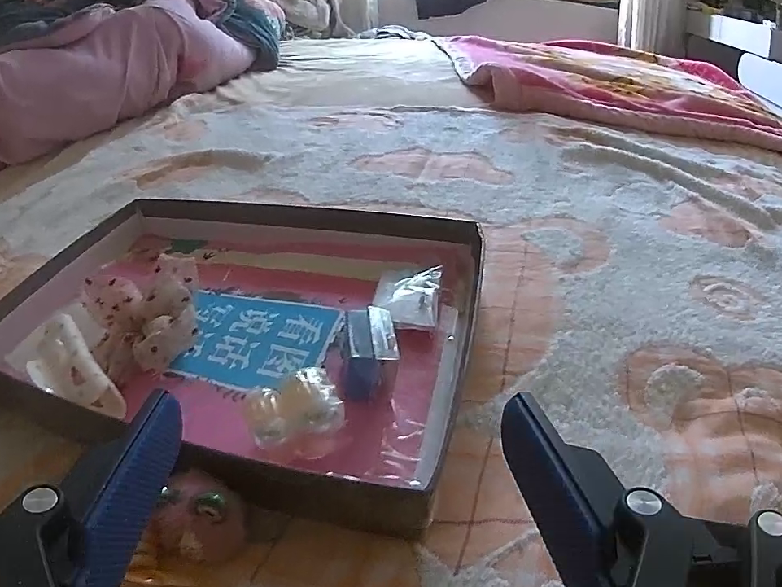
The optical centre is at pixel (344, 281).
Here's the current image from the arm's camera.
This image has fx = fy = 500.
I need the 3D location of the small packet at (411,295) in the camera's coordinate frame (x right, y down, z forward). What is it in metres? (0.044, 0.016, 0.310)
